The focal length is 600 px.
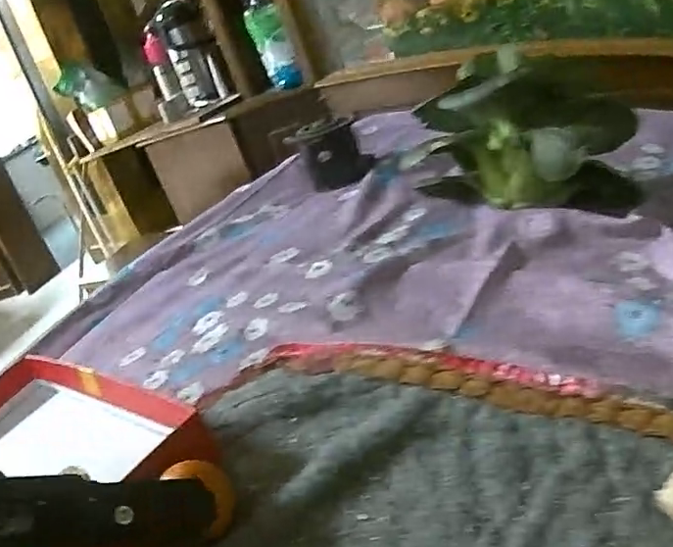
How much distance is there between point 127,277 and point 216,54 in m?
1.464

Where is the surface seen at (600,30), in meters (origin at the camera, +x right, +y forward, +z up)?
(0.534, 1.152, 0.563)

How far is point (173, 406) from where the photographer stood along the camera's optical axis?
277mm

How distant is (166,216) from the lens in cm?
230.0

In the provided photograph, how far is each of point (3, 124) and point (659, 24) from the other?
431.7 centimetres

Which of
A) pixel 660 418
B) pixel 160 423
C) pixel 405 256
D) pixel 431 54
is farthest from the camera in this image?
pixel 431 54

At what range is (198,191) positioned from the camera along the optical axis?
6.006ft

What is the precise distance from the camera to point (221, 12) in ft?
5.297

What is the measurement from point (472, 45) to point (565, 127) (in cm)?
108.7

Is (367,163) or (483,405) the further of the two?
(367,163)

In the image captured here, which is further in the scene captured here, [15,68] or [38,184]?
[38,184]

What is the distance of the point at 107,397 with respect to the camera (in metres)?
0.345

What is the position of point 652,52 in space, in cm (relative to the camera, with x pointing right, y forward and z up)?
(60.5, 105.5, 49.5)

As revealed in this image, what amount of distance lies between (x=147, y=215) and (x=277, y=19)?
41.19 inches

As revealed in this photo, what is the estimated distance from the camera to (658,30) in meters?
1.072

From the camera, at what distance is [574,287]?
314mm

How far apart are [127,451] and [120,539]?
0.570ft

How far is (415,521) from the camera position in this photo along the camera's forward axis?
8.15 inches

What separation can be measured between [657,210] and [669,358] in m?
0.167

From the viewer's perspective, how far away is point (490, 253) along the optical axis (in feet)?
1.243

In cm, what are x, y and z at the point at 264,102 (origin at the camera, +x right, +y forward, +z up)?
(-19.2, 159.8, 47.4)

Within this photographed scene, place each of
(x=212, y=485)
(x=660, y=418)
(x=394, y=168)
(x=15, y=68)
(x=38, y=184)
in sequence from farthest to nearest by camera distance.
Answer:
(x=38, y=184) → (x=15, y=68) → (x=394, y=168) → (x=212, y=485) → (x=660, y=418)

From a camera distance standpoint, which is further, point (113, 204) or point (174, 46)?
point (113, 204)
